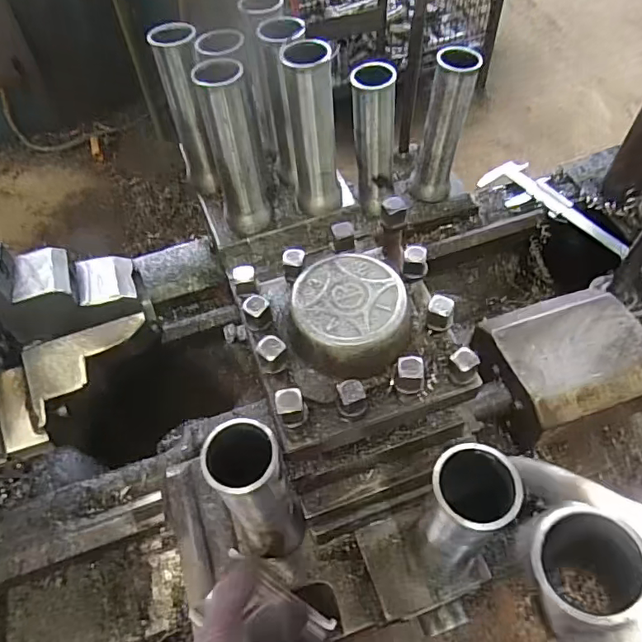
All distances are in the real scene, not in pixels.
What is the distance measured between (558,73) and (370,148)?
2049 mm

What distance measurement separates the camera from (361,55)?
2.069m

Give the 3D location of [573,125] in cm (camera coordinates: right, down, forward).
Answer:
(99.8, -77.0, 206.8)

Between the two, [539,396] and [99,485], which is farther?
[99,485]

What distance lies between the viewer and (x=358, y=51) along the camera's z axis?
2.055 metres

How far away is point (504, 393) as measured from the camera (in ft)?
1.599

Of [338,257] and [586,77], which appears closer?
[338,257]

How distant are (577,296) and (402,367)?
0.257 meters

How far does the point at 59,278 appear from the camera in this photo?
43.9cm

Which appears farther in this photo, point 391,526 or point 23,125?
point 23,125

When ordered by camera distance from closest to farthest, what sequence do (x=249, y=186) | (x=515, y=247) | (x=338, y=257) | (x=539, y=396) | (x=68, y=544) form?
(x=338, y=257)
(x=539, y=396)
(x=68, y=544)
(x=249, y=186)
(x=515, y=247)

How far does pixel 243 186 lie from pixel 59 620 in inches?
19.87

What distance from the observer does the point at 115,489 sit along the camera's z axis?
1.805ft

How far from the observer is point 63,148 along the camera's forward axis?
2134 millimetres

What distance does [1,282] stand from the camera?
412 millimetres

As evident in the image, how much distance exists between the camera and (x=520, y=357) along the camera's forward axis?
0.471 m

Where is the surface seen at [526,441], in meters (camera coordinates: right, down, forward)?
(0.199, 0.117, 0.508)

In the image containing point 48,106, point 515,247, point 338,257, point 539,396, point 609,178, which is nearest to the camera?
point 338,257

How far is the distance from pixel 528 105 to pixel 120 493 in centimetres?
222.4

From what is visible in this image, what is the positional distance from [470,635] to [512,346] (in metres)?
1.007

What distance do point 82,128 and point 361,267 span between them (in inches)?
84.84

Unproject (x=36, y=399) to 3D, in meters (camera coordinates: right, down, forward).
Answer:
(-0.241, 0.067, 0.444)

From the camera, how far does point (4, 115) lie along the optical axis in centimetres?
209.1
